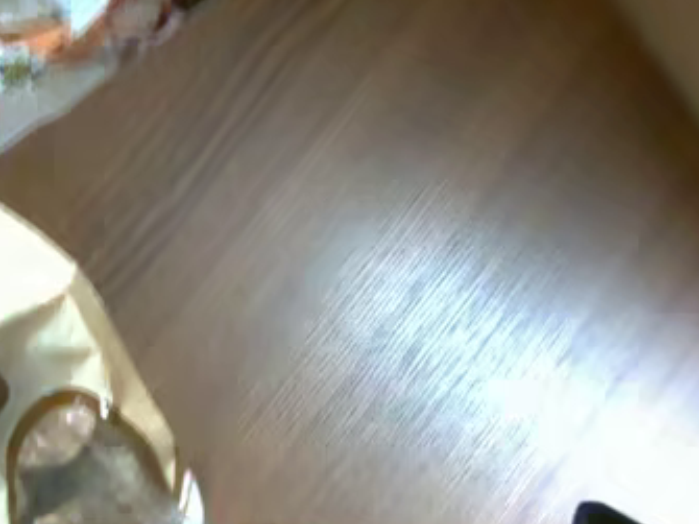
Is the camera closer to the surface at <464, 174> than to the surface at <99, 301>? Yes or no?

no

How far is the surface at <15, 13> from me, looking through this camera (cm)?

18.3 cm

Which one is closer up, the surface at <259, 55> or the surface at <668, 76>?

the surface at <259, 55>

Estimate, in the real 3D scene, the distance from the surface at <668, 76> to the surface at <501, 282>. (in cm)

12.7 cm

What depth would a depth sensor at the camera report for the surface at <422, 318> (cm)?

31.0 cm

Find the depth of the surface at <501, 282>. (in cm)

32.7 cm

